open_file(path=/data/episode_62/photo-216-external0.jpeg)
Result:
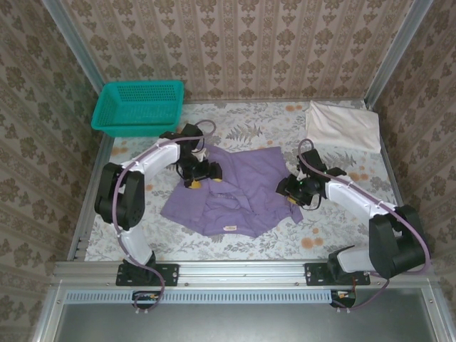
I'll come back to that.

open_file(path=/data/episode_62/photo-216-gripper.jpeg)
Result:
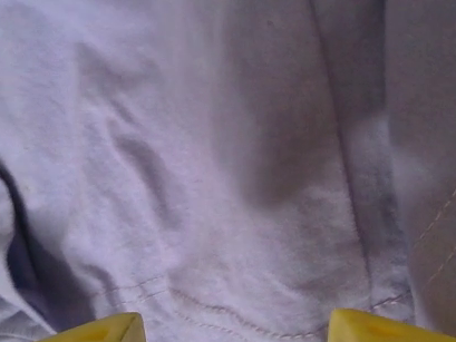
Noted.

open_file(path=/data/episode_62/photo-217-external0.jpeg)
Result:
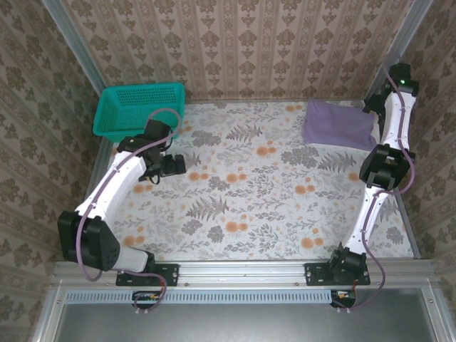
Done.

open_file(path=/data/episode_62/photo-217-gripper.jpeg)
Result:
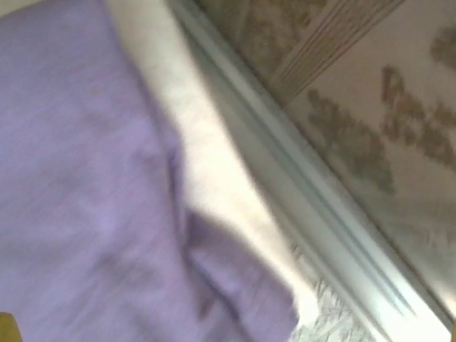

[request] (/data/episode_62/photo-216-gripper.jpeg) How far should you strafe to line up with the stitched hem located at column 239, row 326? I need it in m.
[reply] 0.002 metres right
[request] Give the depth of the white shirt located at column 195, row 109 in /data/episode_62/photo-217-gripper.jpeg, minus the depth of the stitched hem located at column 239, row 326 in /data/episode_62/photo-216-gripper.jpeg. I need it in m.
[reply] 0.055 metres
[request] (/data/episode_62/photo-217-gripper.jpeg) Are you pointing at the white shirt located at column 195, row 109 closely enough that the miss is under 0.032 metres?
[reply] yes
